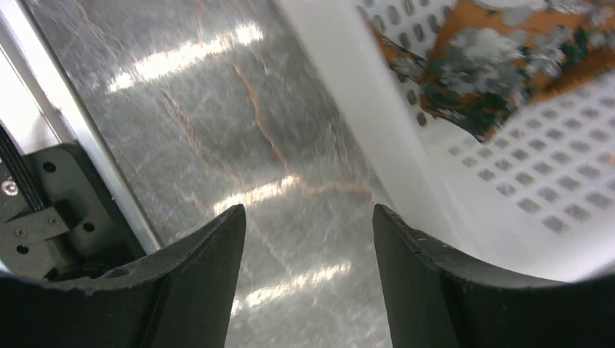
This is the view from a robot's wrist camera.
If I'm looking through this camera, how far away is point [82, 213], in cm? About 18.9 cm.
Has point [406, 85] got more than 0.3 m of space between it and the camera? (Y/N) N.
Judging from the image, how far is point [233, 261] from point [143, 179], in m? Roughly 0.100 m.
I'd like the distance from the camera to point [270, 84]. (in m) That's 0.183 m.
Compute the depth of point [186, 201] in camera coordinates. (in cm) Approximately 20.0 cm.
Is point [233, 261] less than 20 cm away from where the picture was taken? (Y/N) Y.
